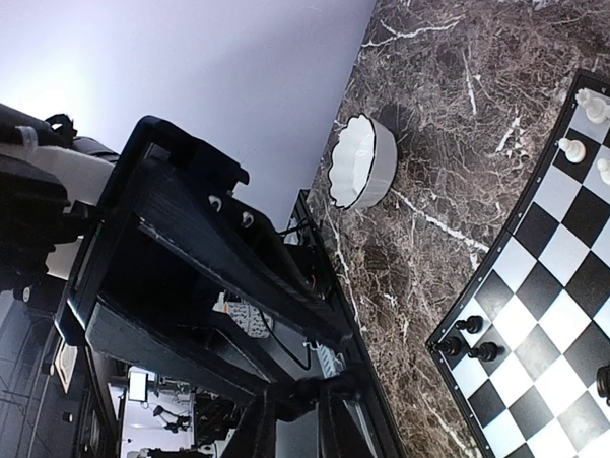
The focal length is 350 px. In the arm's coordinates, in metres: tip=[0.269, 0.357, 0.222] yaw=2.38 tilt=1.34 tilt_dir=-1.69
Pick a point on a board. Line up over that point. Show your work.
Board: pixel (550, 286)
Spot straight below the gripper: (584, 361)
Error right in the picture ~ -0.016 m
Error up in the picture ~ 0.056 m
Picture right, in the arm's axes = (cos(yaw), sin(yaw)) = (cos(2.38), sin(2.38)) = (-0.724, 0.690)
Picture up, in the arm's axes = (-sin(yaw), cos(yaw)) = (-0.690, -0.724)
Move = error right * picture right + error up * picture up = -0.016 * (-0.724, 0.690) + 0.056 * (-0.690, -0.724) = (-0.027, -0.052) m
New position = tip + move = (0.269, 0.357) + (-0.027, -0.052) = (0.242, 0.305) m
Distance to move = sqrt((-0.027)**2 + (-0.052)**2) = 0.059 m
Already lined up (within 0.02 m)? 0.059 >= 0.02, so no
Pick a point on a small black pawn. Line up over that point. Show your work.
Small black pawn: pixel (473, 324)
Spot straight below the gripper: (584, 361)
Error right in the picture ~ -0.092 m
Error up in the picture ~ 0.047 m
Picture right, in the arm's axes = (cos(yaw), sin(yaw)) = (cos(2.38), sin(2.38)) = (-0.724, 0.690)
Picture up, in the arm's axes = (-sin(yaw), cos(yaw)) = (-0.690, -0.724)
Move = error right * picture right + error up * picture up = -0.092 * (-0.724, 0.690) + 0.047 * (-0.690, -0.724) = (0.034, -0.098) m
New position = tip + move = (0.269, 0.357) + (0.034, -0.098) = (0.303, 0.259) m
Distance to move = sqrt(0.034**2 + (-0.098)**2) = 0.104 m
Already lined up (within 0.02 m)? 0.104 >= 0.02, so no
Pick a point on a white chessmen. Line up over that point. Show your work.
White chessmen: pixel (574, 149)
Spot straight below the gripper: (584, 361)
Error right in the picture ~ 0.040 m (measured parallel to the ground, though from here the point appears left of the landing spot)
Error up in the picture ~ 0.133 m
Picture right, in the arm's axes = (cos(yaw), sin(yaw)) = (cos(2.38), sin(2.38)) = (-0.724, 0.690)
Picture up, in the arm's axes = (-sin(yaw), cos(yaw)) = (-0.690, -0.724)
Move = error right * picture right + error up * picture up = 0.040 * (-0.724, 0.690) + 0.133 * (-0.690, -0.724) = (-0.121, -0.069) m
New position = tip + move = (0.269, 0.357) + (-0.121, -0.069) = (0.148, 0.288) m
Distance to move = sqrt((-0.121)**2 + (-0.069)**2) = 0.139 m
Already lined up (within 0.02 m)? 0.139 >= 0.02, so no
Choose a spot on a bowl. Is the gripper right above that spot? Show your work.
Bowl: pixel (377, 143)
Spot straight below the gripper: (584, 361)
Error right in the picture ~ -0.169 m
Error up in the picture ~ 0.285 m
Picture right, in the arm's axes = (cos(yaw), sin(yaw)) = (cos(2.38), sin(2.38)) = (-0.724, 0.690)
Picture up, in the arm's axes = (-sin(yaw), cos(yaw)) = (-0.690, -0.724)
Move = error right * picture right + error up * picture up = -0.169 * (-0.724, 0.690) + 0.285 * (-0.690, -0.724) = (-0.074, -0.323) m
New position = tip + move = (0.269, 0.357) + (-0.074, -0.323) = (0.195, 0.034) m
Distance to move = sqrt((-0.074)**2 + (-0.323)**2) = 0.331 m
Lined up (within 0.02 m)? 0.331 >= 0.02, so no
